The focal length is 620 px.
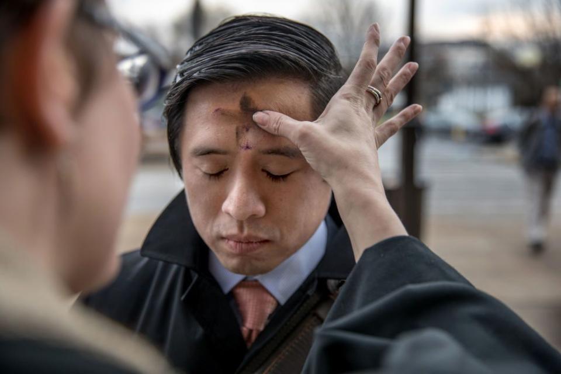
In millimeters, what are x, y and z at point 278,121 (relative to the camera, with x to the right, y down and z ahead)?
(-5, -155, 1485)

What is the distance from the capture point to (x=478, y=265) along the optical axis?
22.9 ft

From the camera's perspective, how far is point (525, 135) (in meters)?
8.17

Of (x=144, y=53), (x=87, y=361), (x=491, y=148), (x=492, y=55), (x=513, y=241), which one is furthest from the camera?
(x=492, y=55)

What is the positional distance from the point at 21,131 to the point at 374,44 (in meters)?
0.91

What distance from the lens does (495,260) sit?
7.18 m

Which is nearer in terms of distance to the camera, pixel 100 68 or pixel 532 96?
pixel 100 68

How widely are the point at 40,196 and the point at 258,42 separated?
98 cm

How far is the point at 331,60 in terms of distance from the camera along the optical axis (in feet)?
5.65

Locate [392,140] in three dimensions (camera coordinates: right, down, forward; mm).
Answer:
(5142, -2135, 28688)

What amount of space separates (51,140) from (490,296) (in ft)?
2.46

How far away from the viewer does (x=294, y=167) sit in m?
1.56

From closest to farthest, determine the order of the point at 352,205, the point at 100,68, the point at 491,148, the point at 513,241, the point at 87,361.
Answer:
the point at 87,361 → the point at 100,68 → the point at 352,205 → the point at 513,241 → the point at 491,148

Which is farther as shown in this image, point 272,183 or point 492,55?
point 492,55

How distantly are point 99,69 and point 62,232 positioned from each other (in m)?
0.22

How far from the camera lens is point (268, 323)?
157cm

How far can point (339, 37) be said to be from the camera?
87.7 feet

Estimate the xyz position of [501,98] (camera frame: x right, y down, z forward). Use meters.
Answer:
(21.08, -8.46, 59.66)

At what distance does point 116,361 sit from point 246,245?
34.6 inches

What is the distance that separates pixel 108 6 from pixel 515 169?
61.2 feet

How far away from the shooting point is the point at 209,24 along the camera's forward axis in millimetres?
22188

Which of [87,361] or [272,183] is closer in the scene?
[87,361]

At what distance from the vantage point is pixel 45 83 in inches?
28.5
